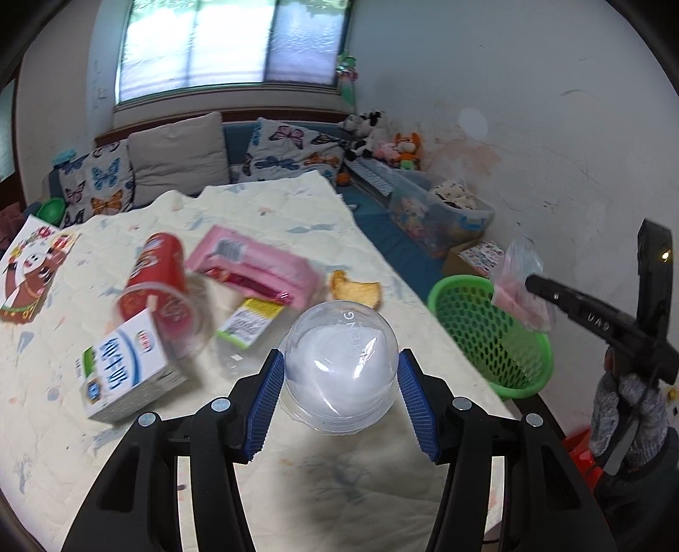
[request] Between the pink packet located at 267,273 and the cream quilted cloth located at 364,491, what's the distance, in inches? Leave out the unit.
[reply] 8.1
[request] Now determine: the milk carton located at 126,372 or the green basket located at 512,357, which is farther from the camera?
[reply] green basket
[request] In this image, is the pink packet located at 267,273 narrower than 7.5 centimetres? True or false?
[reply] True.
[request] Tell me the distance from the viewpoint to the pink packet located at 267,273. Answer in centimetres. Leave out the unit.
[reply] 22.6
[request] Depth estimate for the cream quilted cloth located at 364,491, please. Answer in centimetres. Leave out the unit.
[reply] 16.4
